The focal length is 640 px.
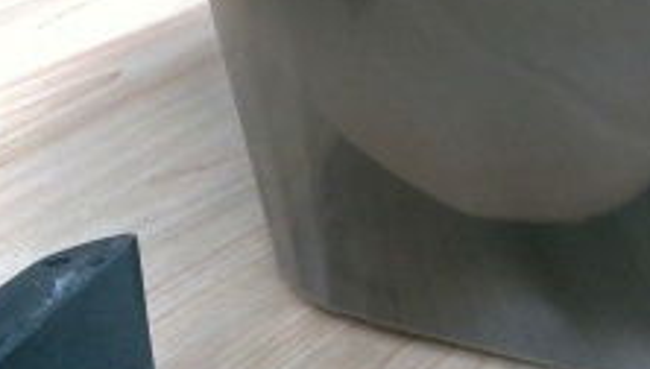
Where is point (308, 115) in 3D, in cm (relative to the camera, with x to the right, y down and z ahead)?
(-0.3, -1.3, 12.1)

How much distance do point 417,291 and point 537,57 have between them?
3.04 inches

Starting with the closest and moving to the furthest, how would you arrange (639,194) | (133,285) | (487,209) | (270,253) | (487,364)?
(133,285), (639,194), (487,209), (487,364), (270,253)

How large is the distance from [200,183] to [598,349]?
0.132 m

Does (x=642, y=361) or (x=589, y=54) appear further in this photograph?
(x=642, y=361)

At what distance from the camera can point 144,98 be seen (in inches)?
9.62

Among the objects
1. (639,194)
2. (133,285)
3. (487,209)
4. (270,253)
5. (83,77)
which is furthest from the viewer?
(83,77)

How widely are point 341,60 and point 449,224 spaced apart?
5.2 centimetres

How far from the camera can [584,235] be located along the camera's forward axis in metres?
0.129

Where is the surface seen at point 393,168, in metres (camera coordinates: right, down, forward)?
(0.015, -0.003, 0.135)

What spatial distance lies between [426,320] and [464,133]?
0.069m

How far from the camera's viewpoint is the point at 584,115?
96mm

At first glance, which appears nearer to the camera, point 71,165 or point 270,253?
point 270,253

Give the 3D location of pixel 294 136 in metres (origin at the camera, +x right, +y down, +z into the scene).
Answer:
(-0.006, -0.009, 0.130)

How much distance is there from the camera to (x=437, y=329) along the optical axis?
161mm

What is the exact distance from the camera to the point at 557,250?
0.134 m

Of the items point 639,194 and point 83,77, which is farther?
point 83,77

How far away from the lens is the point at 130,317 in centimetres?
8.7

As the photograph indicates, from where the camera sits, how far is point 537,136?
10.1cm

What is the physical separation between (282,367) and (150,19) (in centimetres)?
17.8

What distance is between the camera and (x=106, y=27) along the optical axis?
27.8cm

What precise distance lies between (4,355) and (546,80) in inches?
3.09

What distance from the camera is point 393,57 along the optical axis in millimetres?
101
